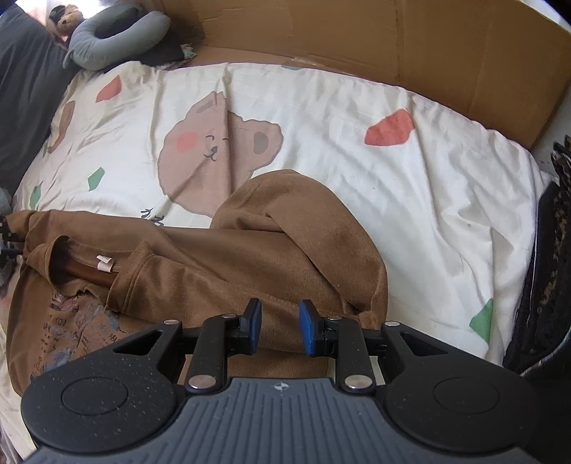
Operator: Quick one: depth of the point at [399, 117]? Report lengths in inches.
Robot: 11.4
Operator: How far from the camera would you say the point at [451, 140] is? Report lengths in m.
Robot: 0.260
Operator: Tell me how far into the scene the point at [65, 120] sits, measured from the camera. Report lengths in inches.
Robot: 18.1
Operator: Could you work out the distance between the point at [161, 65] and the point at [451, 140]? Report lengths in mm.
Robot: 613
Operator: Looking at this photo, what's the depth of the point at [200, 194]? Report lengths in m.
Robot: 0.298
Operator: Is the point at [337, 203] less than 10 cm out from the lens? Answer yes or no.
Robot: no
